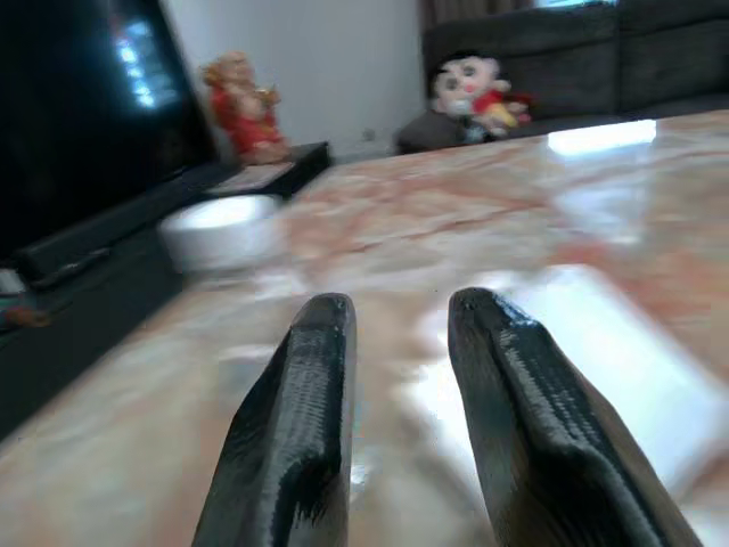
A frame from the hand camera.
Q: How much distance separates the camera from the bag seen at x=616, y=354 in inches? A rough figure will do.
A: 8 inches
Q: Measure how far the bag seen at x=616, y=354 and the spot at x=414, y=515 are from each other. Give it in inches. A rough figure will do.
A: 4 inches
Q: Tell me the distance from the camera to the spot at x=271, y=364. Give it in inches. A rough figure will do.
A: 3 inches
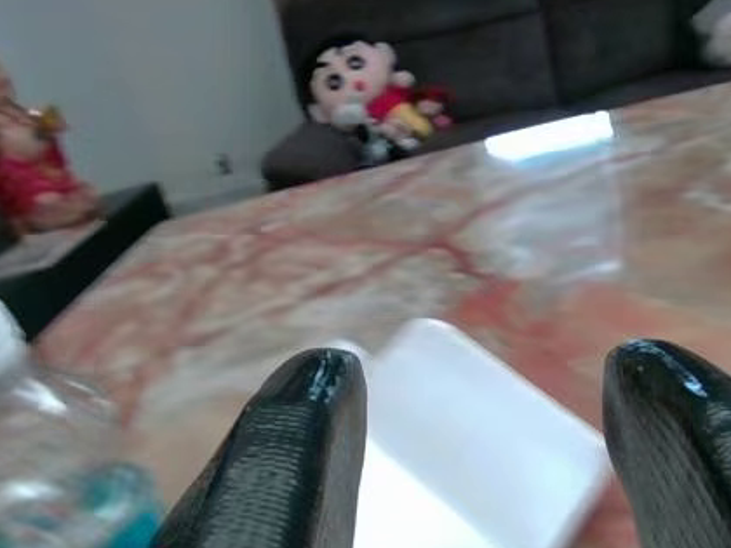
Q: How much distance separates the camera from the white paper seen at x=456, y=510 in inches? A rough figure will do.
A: 9 inches
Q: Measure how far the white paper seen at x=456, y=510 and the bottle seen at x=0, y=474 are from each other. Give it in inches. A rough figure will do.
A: 5 inches
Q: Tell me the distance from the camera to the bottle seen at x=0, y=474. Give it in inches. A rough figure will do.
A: 8 inches
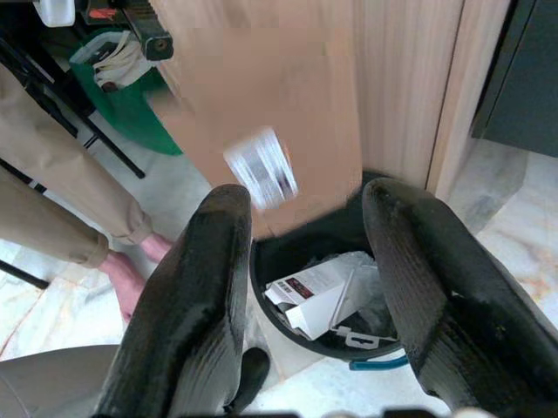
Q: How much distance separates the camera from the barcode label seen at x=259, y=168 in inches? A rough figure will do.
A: 12 inches
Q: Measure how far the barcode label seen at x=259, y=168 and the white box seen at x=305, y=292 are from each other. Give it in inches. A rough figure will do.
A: 14 inches
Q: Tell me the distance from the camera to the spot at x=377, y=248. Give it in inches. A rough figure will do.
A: 4 inches
